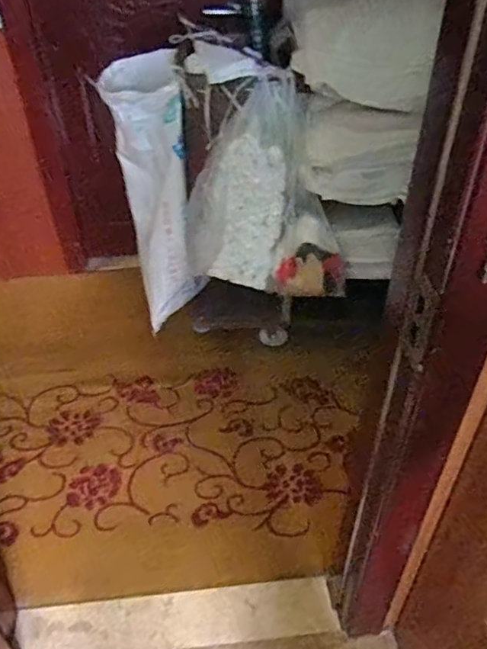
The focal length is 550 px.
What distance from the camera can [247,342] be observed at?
1994mm

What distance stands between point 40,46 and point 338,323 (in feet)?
4.487

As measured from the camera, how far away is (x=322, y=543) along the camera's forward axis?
1537mm

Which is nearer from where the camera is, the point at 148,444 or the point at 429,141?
the point at 429,141

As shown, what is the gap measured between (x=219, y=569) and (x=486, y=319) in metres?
1.133

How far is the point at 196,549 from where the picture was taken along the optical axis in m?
1.523

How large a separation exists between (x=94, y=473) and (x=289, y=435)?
23.96 inches

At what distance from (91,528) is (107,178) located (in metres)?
1.277

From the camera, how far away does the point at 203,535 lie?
1.542m

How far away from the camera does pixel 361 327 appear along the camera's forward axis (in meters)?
1.801

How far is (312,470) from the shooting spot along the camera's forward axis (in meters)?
1.653

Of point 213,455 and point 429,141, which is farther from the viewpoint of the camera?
point 213,455

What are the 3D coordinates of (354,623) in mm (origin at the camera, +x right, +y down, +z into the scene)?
(259, 700, 1303)

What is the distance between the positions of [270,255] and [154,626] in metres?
1.002

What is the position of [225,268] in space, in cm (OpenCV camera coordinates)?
(-5.5, -16.7, 165.5)

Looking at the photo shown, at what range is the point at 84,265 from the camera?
2.279 meters

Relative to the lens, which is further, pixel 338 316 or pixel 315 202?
pixel 338 316

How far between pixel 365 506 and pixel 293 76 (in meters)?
1.016

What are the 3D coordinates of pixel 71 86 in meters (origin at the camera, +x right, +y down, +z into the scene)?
(-0.608, -0.839, 1.937)

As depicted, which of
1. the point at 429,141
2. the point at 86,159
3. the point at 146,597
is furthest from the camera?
the point at 86,159

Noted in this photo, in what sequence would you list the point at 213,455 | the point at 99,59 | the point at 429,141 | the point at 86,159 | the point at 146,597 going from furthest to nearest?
the point at 86,159 > the point at 99,59 > the point at 213,455 > the point at 146,597 > the point at 429,141

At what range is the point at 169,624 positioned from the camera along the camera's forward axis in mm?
1327

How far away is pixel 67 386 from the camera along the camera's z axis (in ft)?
6.225
